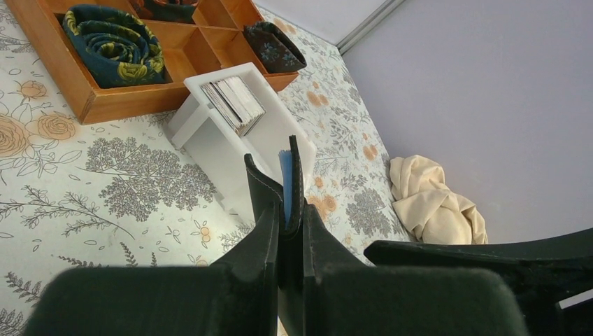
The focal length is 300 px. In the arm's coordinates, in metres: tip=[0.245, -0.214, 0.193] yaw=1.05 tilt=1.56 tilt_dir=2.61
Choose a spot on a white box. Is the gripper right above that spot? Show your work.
White box: pixel (198, 129)
Spot straight below the gripper: (150, 293)
Error right in the picture ~ -0.015 m, after correcting for the viewing angle (in raw pixels, the point is right of the landing spot)
Error up in the picture ~ 0.154 m
Picture right, in the arm's axes = (cos(yaw), sin(yaw)) = (cos(1.05), sin(1.05)) = (0.498, 0.867)
Picture up, in the arm's axes = (-sin(yaw), cos(yaw)) = (-0.867, 0.498)
Move = error right * picture right + error up * picture up = -0.015 * (0.498, 0.867) + 0.154 * (-0.867, 0.498) = (-0.141, 0.064) m
New position = tip + move = (0.245, -0.214) + (-0.141, 0.064) = (0.104, -0.150) m
Length of the move = sqrt((-0.141)**2 + 0.064**2) = 0.155 m
Lined up (within 0.02 m)? 0.155 >= 0.02, so no
